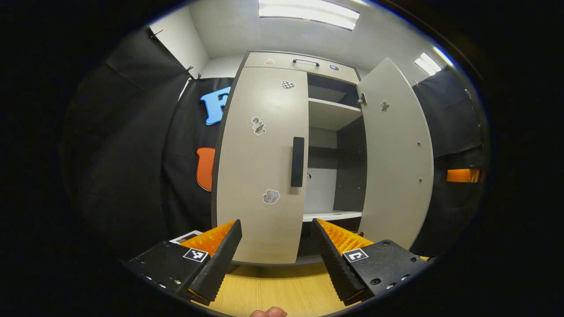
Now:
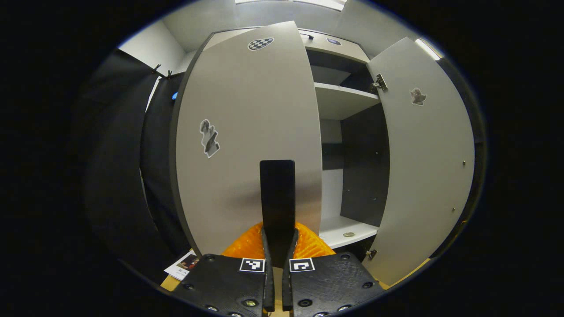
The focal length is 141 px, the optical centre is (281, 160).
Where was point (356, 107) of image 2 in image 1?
[347, 119]
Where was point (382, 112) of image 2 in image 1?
[363, 122]
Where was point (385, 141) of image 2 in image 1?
[363, 142]
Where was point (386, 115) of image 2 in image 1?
[365, 124]
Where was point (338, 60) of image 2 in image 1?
[336, 86]
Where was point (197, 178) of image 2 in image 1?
[247, 145]
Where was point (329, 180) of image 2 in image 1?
[325, 176]
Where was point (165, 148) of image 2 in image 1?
[191, 139]
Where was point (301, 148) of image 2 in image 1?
[306, 136]
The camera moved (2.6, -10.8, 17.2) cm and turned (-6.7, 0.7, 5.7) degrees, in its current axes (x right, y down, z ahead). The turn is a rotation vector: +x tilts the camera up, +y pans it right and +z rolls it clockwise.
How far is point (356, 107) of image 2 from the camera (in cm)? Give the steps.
In image 1: (347, 119)
Lens distortion: too large to triangulate
Depth by eye ≈ 37.7 cm
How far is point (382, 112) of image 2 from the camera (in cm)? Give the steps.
In image 1: (363, 122)
Lens distortion: too large to triangulate
Depth by eye ≈ 29.3 cm
